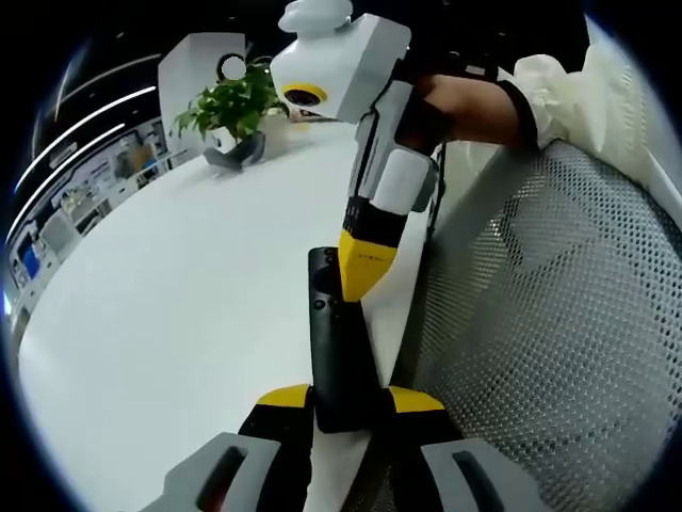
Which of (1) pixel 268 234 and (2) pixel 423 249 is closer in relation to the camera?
(2) pixel 423 249

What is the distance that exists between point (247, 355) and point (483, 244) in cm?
19.9

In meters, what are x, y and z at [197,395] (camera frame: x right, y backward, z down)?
(-0.112, -0.117, 0.089)

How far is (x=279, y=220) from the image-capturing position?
0.281 metres

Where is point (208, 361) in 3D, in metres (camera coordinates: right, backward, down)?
(-0.111, -0.139, 0.068)

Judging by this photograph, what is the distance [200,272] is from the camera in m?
0.211

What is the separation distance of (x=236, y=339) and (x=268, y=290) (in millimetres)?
55

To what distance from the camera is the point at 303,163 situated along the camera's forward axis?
477 millimetres

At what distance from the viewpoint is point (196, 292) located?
189 mm

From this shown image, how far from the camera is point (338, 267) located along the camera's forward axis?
148 mm

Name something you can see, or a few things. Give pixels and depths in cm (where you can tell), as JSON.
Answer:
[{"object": "small leafy green plant", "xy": [229, 107], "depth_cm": 42.4}, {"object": "remote control", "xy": [333, 336], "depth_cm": 11.9}, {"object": "grey perforated mesh panel", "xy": [544, 352]}, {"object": "worktop", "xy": [160, 320], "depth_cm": 16.2}, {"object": "dark grey pot", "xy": [234, 153]}]

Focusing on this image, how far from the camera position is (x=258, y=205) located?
321 mm

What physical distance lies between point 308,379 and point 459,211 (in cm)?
20.4

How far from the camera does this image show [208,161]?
434 millimetres

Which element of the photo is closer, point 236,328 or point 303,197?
point 236,328

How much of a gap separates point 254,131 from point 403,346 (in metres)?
0.633

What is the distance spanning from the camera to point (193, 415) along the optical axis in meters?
0.105

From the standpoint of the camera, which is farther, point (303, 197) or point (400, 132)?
point (303, 197)
